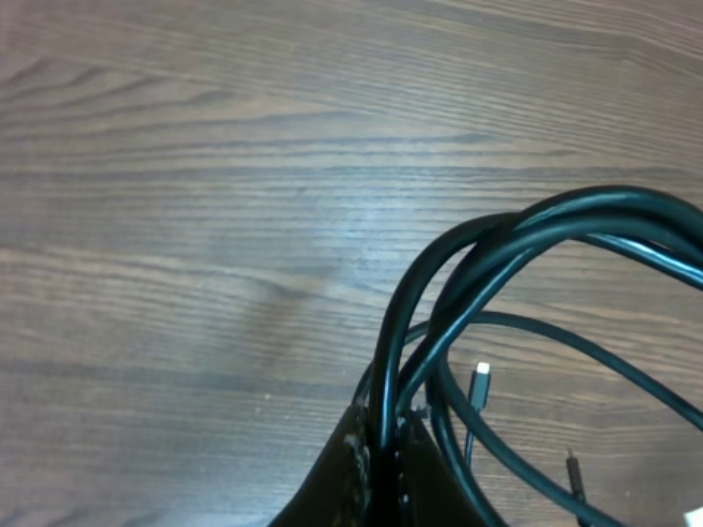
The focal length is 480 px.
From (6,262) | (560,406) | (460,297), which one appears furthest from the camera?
(560,406)

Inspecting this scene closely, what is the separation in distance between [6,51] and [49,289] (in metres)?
0.153

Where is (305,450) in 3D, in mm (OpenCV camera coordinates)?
(-31, 128, 328)

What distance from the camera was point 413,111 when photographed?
1.126ft

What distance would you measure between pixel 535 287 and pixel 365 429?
29.9cm

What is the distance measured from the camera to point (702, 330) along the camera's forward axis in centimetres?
36.2

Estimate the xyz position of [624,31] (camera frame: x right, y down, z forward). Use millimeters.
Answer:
(220, -187, 363)

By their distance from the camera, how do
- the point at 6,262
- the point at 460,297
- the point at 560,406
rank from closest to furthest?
the point at 460,297
the point at 6,262
the point at 560,406

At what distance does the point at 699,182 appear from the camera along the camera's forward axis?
1.201ft

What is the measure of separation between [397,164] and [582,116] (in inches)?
6.06

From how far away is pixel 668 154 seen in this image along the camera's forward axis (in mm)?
364

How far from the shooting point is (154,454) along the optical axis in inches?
12.53

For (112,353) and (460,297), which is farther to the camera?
(112,353)

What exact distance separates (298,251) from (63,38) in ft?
0.665

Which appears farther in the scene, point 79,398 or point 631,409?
point 631,409

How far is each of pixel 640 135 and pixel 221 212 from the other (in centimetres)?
32.7

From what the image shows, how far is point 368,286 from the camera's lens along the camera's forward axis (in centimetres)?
33.6

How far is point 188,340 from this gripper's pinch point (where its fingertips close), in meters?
0.255

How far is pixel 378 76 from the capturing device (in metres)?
0.341

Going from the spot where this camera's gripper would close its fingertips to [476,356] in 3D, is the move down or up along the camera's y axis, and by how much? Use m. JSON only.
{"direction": "down", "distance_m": 0.034}

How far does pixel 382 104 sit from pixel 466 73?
6.9 centimetres

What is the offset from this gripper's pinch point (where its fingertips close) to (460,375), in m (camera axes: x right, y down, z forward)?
(0.073, 0.048, 0.246)

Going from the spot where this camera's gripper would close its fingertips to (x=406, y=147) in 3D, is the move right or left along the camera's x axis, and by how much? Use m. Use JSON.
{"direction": "right", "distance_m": 0.033}

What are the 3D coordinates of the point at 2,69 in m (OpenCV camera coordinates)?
(-0.220, -0.123, 0.317)

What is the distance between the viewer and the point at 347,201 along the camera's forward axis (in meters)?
0.336

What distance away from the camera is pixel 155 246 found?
0.322 meters

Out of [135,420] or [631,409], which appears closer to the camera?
[135,420]
